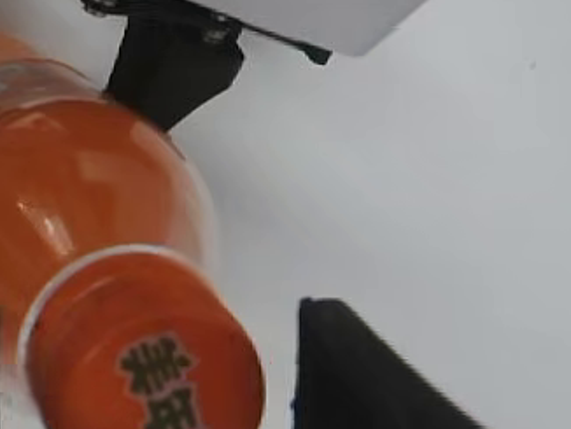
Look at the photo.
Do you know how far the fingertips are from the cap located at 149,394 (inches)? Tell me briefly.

About 0.4 inches.

